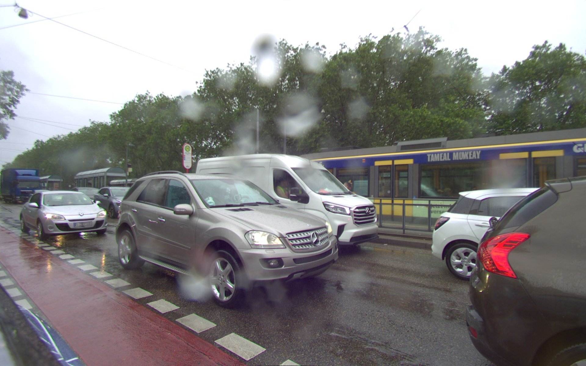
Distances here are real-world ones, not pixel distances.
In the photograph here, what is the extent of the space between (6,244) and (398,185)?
1254 centimetres

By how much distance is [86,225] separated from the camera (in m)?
9.30

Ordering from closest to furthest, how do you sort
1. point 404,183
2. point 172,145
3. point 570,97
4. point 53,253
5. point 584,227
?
point 584,227 < point 53,253 < point 404,183 < point 570,97 < point 172,145

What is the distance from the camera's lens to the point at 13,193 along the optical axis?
34.2m

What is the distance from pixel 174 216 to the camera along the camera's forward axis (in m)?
4.49

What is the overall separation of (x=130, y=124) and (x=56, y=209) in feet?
171

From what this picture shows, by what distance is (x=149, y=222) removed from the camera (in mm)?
4944

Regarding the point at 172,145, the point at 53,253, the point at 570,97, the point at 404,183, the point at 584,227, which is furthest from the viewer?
the point at 172,145

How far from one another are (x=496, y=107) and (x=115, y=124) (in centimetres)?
7620

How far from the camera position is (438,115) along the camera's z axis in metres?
31.0

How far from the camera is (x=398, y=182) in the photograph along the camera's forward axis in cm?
1179

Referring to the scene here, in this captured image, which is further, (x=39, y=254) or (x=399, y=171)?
(x=399, y=171)

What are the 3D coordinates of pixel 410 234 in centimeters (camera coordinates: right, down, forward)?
(343, 143, 855)

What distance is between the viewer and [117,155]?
211 feet

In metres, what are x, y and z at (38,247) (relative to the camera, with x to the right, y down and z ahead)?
(-6.62, 1.69, 8.08)

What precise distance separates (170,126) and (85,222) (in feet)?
153

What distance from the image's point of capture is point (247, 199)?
17.9 ft

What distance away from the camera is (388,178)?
473 inches

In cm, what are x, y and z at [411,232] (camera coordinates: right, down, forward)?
(354, 142, 877)

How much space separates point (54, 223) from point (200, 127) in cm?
3911

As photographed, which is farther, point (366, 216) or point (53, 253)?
point (53, 253)

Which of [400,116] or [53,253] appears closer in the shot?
[53,253]

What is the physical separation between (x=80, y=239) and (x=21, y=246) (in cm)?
134
